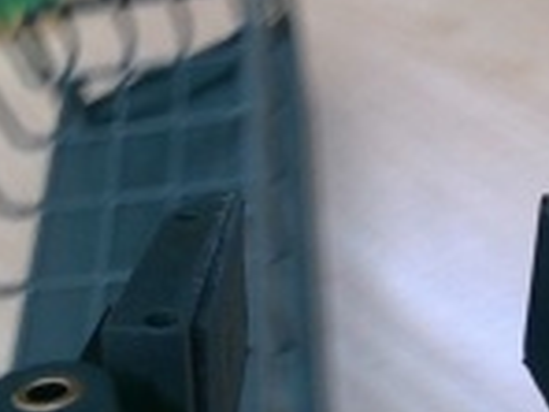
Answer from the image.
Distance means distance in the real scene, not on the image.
How far is it from the spot at column 435, row 213 over to the spot at column 317, row 9? Answer: Roughly 4.6 in in a straight line.
How far is it from the spot at column 439, row 109 over to the spot at column 536, row 168? Answer: Roughly 1.7 in in a straight line.
How far is it from the spot at column 424, row 272 over to the spot at column 153, row 391? Answer: Roughly 7.3 in in a straight line.
